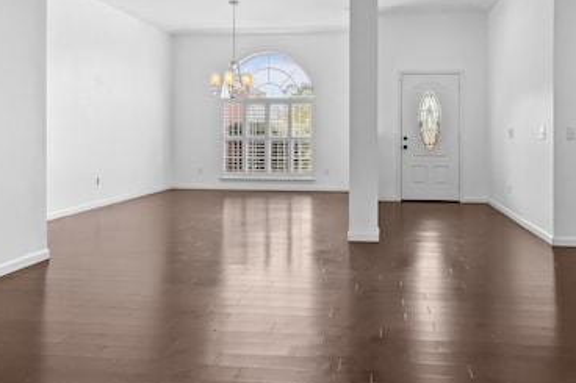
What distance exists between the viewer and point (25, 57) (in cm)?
423

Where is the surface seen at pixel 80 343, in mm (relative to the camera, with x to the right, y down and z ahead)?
(-1039, 758, 2740)

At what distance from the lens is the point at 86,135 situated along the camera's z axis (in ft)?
24.9

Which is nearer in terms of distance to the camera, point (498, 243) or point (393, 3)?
point (498, 243)

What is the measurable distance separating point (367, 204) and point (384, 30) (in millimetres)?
4194

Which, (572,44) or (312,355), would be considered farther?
(572,44)

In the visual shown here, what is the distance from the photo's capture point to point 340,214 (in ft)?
22.6

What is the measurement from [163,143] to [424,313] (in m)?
7.69

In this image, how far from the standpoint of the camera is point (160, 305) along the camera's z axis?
130 inches

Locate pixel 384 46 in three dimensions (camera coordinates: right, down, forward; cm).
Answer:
(160, -242, 818)

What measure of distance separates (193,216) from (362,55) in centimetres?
318

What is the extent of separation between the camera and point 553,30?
183 inches

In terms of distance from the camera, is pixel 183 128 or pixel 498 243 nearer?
pixel 498 243

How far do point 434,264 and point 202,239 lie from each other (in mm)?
2363

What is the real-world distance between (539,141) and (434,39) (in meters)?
3.36

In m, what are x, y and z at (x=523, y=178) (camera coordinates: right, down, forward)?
(2.87, -0.15, 5.99)

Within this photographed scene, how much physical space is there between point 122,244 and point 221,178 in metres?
4.92

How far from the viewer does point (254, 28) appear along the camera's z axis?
9.38 m

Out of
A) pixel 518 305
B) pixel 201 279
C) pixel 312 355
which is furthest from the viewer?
pixel 201 279

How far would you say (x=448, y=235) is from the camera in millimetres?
5426

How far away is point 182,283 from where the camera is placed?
3.77 m

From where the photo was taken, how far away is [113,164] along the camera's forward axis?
8312mm

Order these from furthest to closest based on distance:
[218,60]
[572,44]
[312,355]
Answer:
[218,60] → [572,44] → [312,355]
